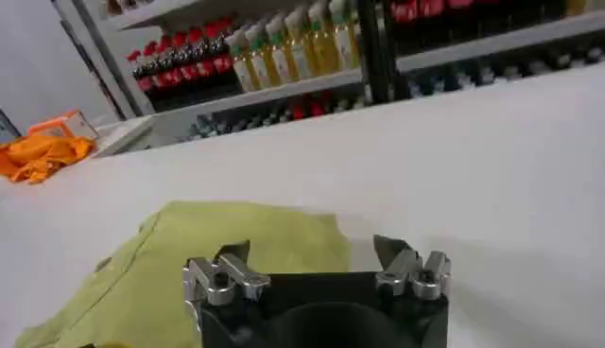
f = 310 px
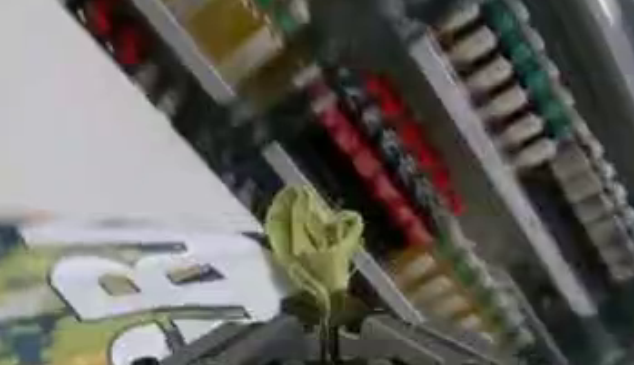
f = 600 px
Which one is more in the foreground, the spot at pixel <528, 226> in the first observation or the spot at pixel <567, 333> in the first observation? the spot at pixel <567, 333> in the first observation
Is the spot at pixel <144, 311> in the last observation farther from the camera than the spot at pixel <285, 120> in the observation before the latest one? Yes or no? no
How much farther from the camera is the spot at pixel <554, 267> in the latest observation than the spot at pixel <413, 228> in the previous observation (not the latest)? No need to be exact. 117 cm
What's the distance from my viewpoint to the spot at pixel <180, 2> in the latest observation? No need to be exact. 106 cm
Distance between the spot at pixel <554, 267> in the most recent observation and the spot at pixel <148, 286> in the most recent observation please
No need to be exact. 123 cm
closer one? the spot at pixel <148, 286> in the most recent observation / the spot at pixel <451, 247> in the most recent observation the spot at pixel <148, 286> in the most recent observation
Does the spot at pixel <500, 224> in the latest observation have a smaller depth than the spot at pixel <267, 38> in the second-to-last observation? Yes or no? no
